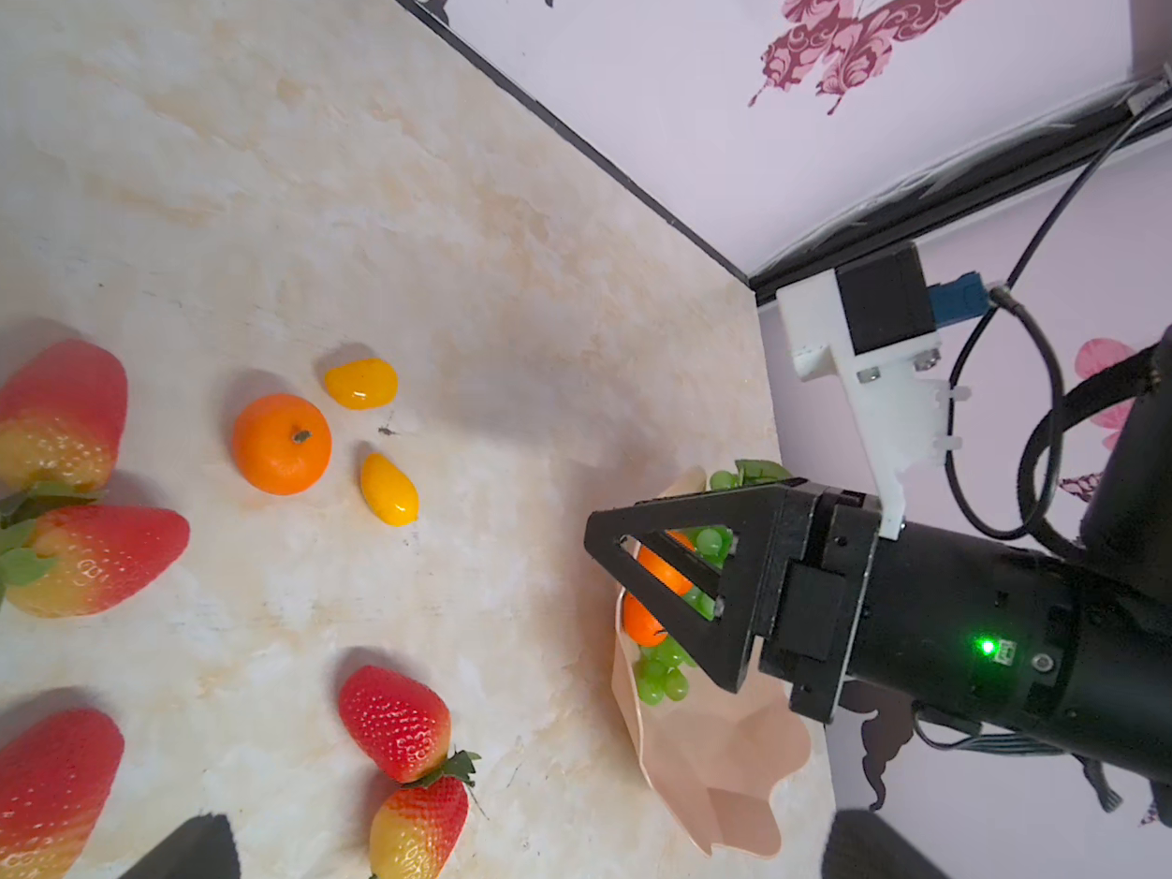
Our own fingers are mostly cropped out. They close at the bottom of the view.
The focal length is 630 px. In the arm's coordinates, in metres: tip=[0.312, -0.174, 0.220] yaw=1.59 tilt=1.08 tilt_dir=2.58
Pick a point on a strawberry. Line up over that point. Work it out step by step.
Strawberry: at (1, 839)
Where the gripper would land: (126, 794)
Gap right in the picture ≈ -0.038 m
Gap up in the picture ≈ -0.008 m
Picture right, in the arm's axes = (cos(yaw), sin(yaw)) = (cos(1.59), sin(1.59)) = (-0.019, 1.000)
Picture up, in the arm's axes = (-sin(yaw), cos(yaw)) = (-1.000, -0.019)
Move = gap right * picture right + gap up * picture up = -0.038 * (-0.019, 1.000) + (-0.008) * (-1.000, -0.019) = (0.009, -0.038) m
Goal = tip + move = (0.312, -0.174) + (0.009, -0.038) = (0.321, -0.212) m
Distance to move = sqrt(0.009^2 + (-0.038)^2) = 0.039 m
Lined up before moving (within 0.02 m)? 0.039 >= 0.02, so no
